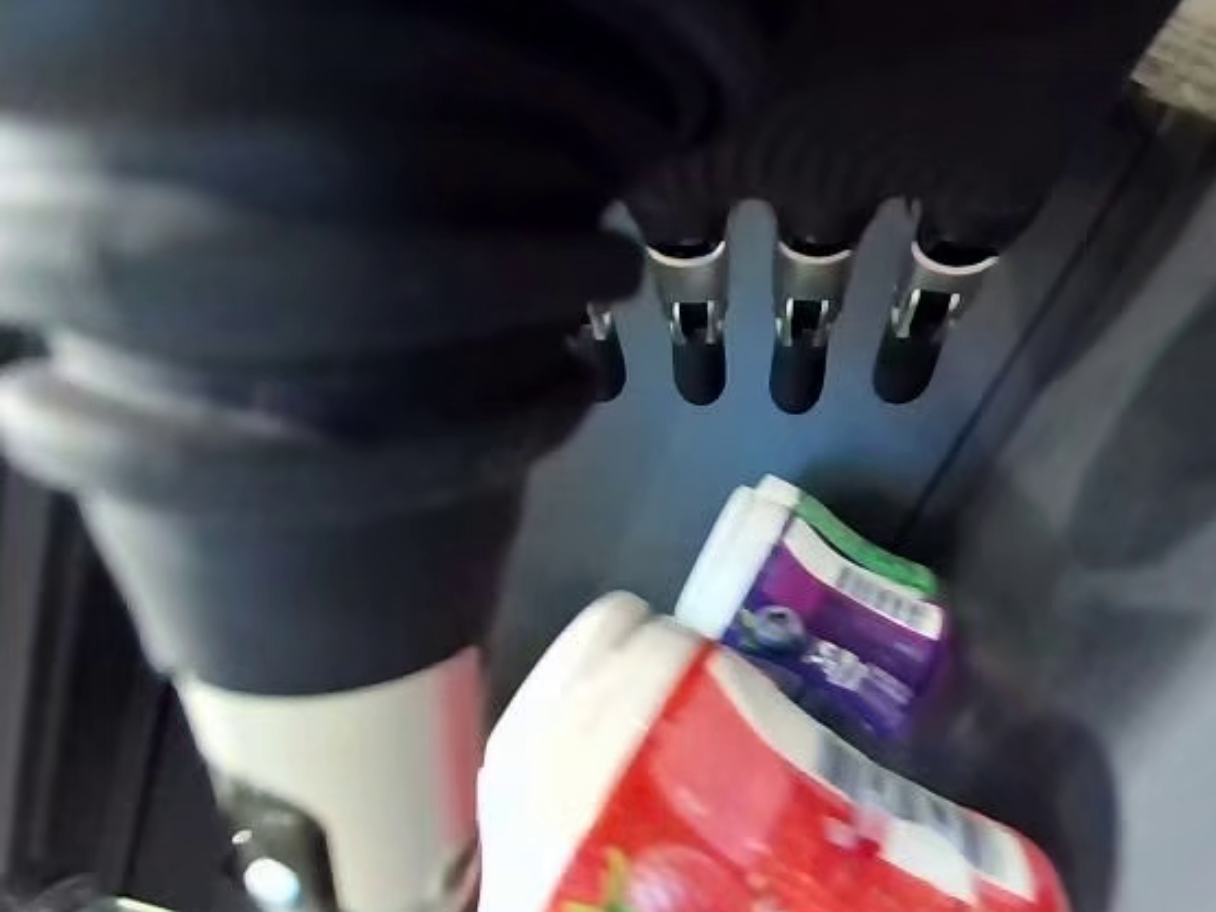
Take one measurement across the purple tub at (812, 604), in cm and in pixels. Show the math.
True size: about 10.3 cm
Opposite edges: (709, 539), (936, 683)
Size in the image = sqrt((936 - 709)^2 + (683 - 539)^2) = 269 px
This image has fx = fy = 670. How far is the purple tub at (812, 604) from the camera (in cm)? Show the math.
Depth = focal length * true size / size in the image = 670 * 10.3 / 269 = 25.7 cm
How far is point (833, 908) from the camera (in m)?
0.127
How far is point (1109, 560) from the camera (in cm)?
18.2
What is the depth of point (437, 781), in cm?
7.5
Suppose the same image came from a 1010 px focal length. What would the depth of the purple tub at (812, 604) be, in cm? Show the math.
Depth = focal length * true size / size in the image = 1010 * 10.3 / 269 = 38.7 cm
